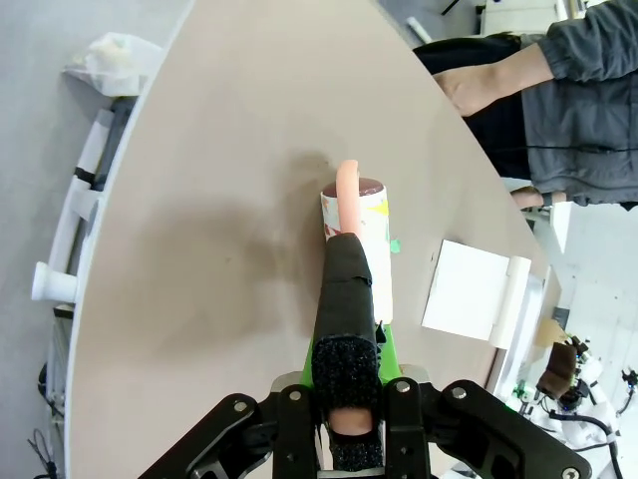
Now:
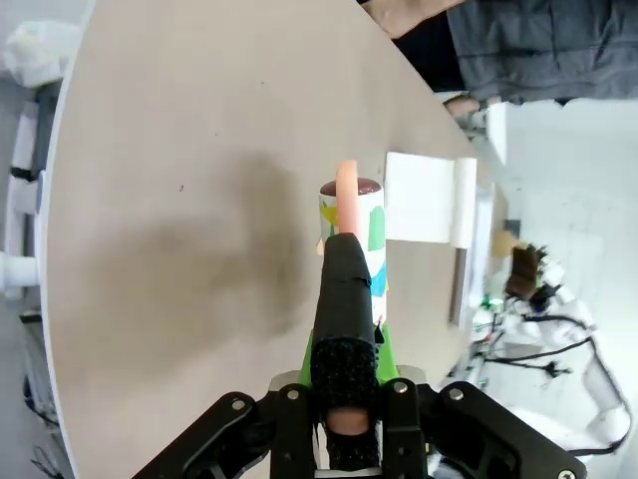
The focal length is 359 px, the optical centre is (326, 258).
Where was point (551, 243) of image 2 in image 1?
[595, 338]
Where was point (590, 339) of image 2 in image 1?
[611, 445]
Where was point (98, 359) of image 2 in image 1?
[109, 400]
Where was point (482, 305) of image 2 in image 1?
[514, 392]
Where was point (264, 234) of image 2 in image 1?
[301, 310]
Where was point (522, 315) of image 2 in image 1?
[550, 411]
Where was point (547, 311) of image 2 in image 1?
[576, 411]
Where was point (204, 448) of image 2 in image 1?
on the gripper
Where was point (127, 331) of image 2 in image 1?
[143, 381]
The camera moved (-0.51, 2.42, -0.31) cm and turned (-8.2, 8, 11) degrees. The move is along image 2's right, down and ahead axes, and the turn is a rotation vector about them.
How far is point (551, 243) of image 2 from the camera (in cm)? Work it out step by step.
Match in image 1: (595, 338)
Lens distortion: too large to triangulate
Depth ≈ 347.9 cm
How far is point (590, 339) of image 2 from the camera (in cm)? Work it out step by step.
Match in image 1: (611, 445)
Lens distortion: too large to triangulate
Depth ≈ 93.5 cm
